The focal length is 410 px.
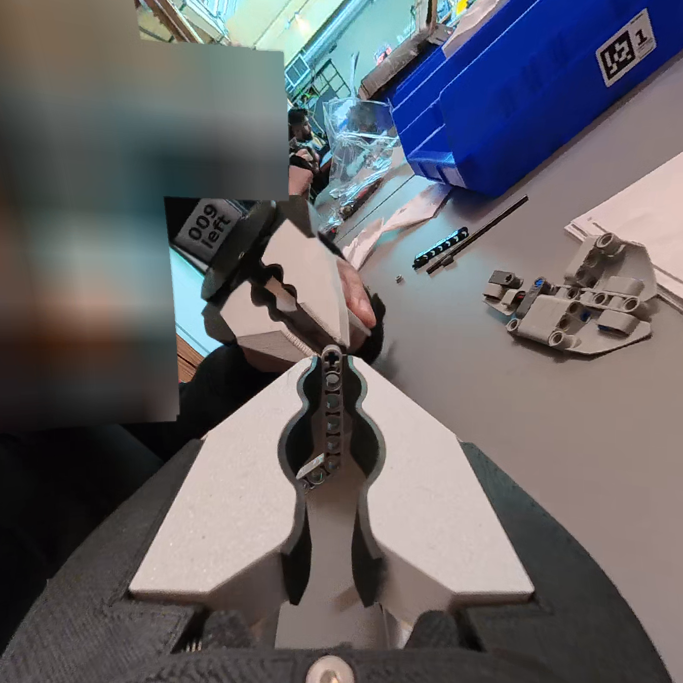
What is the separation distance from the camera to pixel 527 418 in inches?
7.16

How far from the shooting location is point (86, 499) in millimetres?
275

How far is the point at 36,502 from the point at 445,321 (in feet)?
0.995

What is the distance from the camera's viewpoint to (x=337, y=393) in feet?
0.464

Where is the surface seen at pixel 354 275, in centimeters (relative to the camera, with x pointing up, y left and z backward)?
(3.5, -0.8, -24.3)

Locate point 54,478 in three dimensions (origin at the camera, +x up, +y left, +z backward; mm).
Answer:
(-99, 203, -273)

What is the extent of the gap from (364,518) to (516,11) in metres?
0.624

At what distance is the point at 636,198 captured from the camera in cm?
25.1

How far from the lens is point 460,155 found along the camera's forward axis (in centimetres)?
37.8

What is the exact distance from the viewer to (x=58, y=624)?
53 millimetres

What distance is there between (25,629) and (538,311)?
0.224m

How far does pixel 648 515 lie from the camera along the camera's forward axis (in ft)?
0.400

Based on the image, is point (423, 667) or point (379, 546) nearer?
point (423, 667)

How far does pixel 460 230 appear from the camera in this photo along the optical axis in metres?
0.386

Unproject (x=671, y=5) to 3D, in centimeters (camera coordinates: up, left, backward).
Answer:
(24.6, -24.8, -35.5)

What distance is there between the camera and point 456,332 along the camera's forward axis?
0.910ft

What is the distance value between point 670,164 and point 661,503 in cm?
21.7

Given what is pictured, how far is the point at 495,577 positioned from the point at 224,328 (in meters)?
0.185
